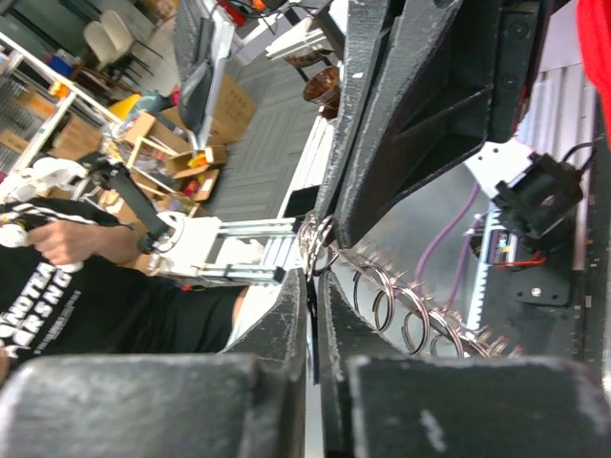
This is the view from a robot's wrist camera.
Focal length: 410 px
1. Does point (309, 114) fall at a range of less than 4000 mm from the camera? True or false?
True.
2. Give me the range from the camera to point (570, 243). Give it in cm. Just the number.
52
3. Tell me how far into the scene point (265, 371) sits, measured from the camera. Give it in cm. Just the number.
4
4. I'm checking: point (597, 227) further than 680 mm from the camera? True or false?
False.
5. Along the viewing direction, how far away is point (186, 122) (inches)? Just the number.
24
